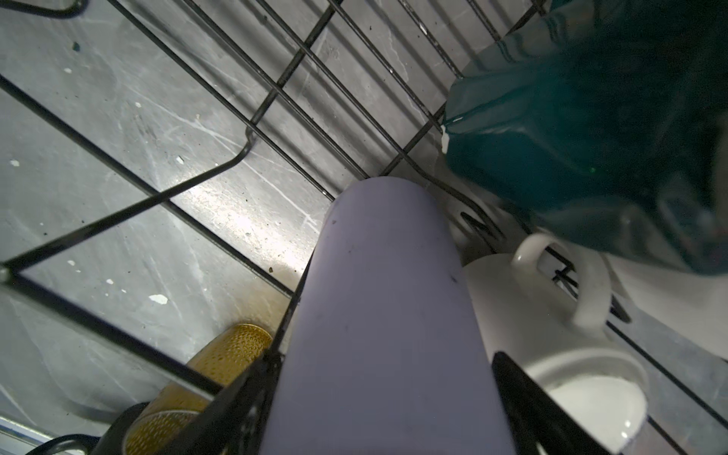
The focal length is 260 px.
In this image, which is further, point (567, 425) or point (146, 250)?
point (146, 250)

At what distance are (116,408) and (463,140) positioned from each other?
36.7 centimetres

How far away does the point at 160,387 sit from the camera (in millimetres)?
233

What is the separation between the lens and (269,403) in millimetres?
87

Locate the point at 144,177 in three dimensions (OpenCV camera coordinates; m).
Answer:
(-0.164, -0.027, 0.176)

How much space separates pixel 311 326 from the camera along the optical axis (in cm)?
8.0

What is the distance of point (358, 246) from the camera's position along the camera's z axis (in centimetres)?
10.2

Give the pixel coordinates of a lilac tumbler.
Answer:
[385,294]

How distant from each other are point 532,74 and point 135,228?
0.255 meters

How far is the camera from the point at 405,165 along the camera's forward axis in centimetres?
18.5

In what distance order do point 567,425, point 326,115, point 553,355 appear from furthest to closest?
point 326,115, point 553,355, point 567,425

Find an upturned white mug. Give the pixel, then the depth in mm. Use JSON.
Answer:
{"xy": [552, 334], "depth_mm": 115}

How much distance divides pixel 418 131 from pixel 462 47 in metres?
0.054

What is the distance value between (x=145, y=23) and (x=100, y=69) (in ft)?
0.131

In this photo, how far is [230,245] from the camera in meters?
0.195

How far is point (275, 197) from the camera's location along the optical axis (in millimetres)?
186

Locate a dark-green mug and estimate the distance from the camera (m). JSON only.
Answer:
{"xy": [590, 137], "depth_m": 0.063}

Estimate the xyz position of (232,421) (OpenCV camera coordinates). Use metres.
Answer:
(-0.040, 0.051, 0.069)

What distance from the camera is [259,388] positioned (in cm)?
8.1

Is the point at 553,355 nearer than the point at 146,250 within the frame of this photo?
Yes
